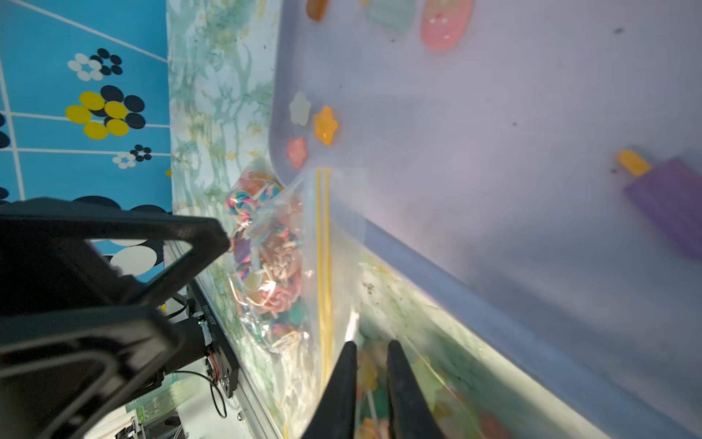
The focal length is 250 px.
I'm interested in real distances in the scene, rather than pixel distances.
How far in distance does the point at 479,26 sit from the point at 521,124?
0.137 ft

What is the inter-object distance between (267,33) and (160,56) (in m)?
0.396

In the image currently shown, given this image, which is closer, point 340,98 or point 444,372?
point 444,372

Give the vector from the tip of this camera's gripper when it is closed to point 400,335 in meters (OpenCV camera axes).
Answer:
(0.022, 0.017, 0.053)

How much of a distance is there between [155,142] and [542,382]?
0.662 metres

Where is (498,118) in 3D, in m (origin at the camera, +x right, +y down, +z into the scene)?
(0.054, -0.036, 0.099)

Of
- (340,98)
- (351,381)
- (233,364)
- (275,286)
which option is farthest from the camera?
(233,364)

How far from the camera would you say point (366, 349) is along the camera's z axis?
166mm

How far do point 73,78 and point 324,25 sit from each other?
0.504 m

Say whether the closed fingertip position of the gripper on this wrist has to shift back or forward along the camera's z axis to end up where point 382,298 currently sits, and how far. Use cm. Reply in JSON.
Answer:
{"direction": "forward", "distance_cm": 6.0}

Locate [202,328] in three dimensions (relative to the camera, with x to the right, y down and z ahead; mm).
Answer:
(-251, 164, 379)

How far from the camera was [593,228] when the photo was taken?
8.5 centimetres

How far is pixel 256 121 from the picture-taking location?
0.772 ft

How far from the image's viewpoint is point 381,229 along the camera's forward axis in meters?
0.143

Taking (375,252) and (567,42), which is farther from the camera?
(375,252)

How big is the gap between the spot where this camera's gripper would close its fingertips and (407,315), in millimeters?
54

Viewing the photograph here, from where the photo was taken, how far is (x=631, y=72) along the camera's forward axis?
0.075 meters

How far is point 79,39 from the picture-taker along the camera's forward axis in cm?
37.9

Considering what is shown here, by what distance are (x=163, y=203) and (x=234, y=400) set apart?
42.6 cm

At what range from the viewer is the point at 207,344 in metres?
0.376

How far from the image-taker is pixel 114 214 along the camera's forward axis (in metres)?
0.100

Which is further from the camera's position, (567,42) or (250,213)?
(250,213)

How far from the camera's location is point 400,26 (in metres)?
0.122

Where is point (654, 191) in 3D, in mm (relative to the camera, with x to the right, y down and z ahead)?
(89, -7, 75)

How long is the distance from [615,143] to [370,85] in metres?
0.107

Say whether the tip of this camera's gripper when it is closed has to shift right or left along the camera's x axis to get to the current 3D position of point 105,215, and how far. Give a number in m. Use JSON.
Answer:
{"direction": "left", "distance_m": 0.106}

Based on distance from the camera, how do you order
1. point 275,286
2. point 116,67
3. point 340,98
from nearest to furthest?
point 340,98, point 275,286, point 116,67
